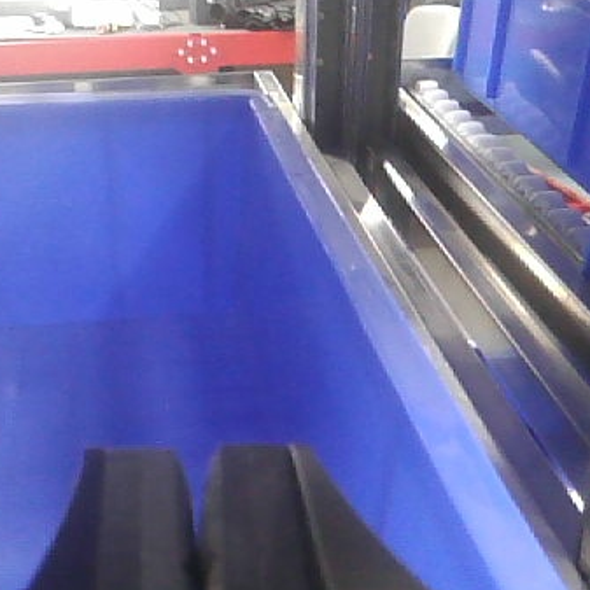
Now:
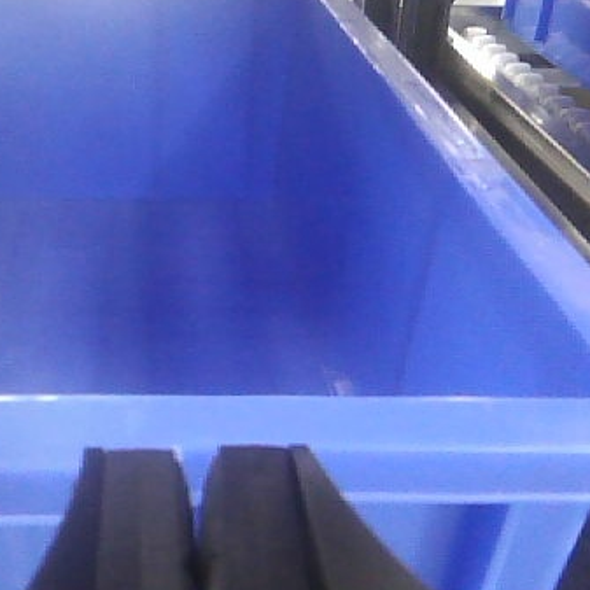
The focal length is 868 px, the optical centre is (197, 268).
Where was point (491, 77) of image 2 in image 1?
[443, 146]
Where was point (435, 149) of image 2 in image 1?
[387, 373]
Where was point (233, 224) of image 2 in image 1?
[197, 345]
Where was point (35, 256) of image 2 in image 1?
out of view
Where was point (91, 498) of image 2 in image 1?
on the gripper
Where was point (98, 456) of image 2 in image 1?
on the gripper
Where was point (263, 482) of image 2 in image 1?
on the gripper
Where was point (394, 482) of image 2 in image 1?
out of view
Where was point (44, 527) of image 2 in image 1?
out of view
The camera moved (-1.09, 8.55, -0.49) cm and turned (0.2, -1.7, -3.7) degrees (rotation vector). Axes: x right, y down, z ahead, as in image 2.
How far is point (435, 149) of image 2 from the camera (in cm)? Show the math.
In image 1: (387, 373)
Lens distortion: small
With the camera's turn undone = (387, 373) rotated by (-0.2, 1.7, 3.7) degrees = (407, 390)
Shift in y = 390 − 149 = 241 px
Pixels from centre = 390 − 268 = 122 px
Depth = (focal length × move down − pixels from centre × move ahead) / shift = (868 × 8.55 − 122 × (-0.49)) / 241 = (7421.4 − (-59.78)) / 241 = 7481.18 / 241 = 31.0 cm
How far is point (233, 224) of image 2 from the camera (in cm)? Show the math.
In image 1: (197, 345)
Lens distortion: small
With the camera's turn undone = (197, 345) rotated by (-0.2, 1.7, 3.7) degrees = (218, 349)
Shift in y = 349 − 224 = 125 px
Pixels from centre = 349 − 268 = 81 px
Depth = (focal length × move down − pixels from centre × move ahead) / shift = (868 × 8.55 − 81 × (-0.49)) / 125 = (7421.4 − (-39.69)) / 125 = 7461.09 / 125 = 59.7 cm
